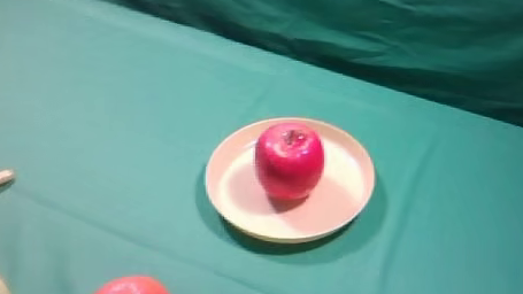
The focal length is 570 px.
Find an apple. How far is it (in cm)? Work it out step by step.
Location: (289, 149)
Edge pixels: (289, 122), (289, 200)
Size in pixels = 200 - 122 = 78 px
True size: about 8.3 cm
Distance = focal length * true size / size in pixels = 570 * 8.3 / 78 = 60.7 cm
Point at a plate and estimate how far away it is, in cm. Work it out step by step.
Location: (343, 192)
Edge pixels: (206, 180), (374, 180)
Size in pixels = 374 - 206 = 168 px
True size: about 18.5 cm
Distance = focal length * true size / size in pixels = 570 * 18.5 / 168 = 62.8 cm
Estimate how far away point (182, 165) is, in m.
0.66
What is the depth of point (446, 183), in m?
0.65
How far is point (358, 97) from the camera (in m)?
0.75
